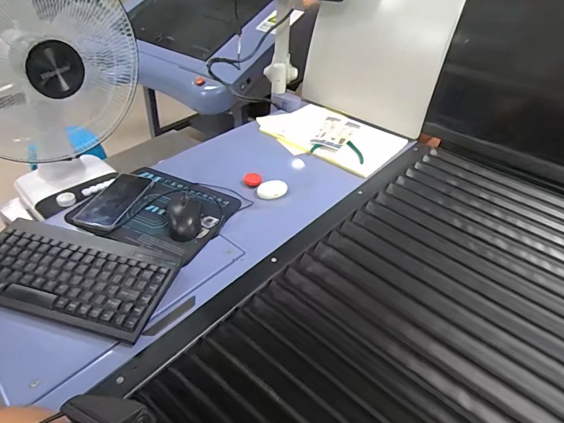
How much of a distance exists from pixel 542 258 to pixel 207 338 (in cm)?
60.6

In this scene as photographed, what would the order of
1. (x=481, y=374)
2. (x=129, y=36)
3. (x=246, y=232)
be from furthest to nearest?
(x=129, y=36)
(x=246, y=232)
(x=481, y=374)

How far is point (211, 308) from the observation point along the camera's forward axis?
528mm

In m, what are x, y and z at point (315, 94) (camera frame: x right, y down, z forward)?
(0.095, -0.339, 1.080)

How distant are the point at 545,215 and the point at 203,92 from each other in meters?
1.39

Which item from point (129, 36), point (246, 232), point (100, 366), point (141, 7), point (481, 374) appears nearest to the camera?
point (100, 366)

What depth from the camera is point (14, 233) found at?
1.837 feet

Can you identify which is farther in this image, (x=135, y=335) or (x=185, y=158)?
(x=185, y=158)

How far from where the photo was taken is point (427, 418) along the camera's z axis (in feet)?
1.49

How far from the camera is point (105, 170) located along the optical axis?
1179mm

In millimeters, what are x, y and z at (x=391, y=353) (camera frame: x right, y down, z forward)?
(147, 193, 510)

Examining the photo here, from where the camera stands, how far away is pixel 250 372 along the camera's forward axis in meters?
0.48

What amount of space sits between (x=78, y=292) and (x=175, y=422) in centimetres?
21.7

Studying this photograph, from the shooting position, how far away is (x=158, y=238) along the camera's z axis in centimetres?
62.6

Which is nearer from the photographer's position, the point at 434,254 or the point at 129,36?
the point at 434,254

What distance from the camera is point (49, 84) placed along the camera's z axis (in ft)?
2.79

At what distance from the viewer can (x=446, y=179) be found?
2.864ft

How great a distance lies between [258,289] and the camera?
56.6 centimetres

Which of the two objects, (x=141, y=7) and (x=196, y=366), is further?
(x=141, y=7)

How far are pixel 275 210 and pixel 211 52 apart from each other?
1.37 meters

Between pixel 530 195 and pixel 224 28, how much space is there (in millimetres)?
1511

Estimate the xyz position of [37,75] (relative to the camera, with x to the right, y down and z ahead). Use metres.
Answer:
(-0.542, -0.300, 0.806)

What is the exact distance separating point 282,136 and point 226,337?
571mm
